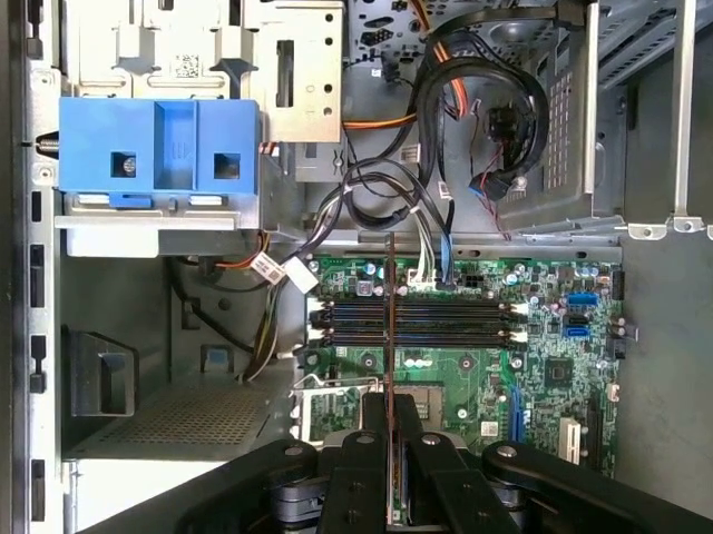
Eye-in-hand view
Give an estimate of the distance between the surface at 321,456 and the surface at 220,451. Answer: 11.6 cm.
How far is the surface at 46,339 away from the surface at 485,292? Answer: 26.7 cm.
need distance the surface at 15,263 to the surface at 322,257 Answer: 19.3 cm.
Tell me the distance between the camera and the surface at 238,43. Answer: 18.0 cm.
Is the surface at 321,456 nearer than 20 cm to the camera or not? Answer: Yes.
From the camera's point of view, is the surface at 15,263 or the surface at 322,257 farther away? Answer: The surface at 322,257.
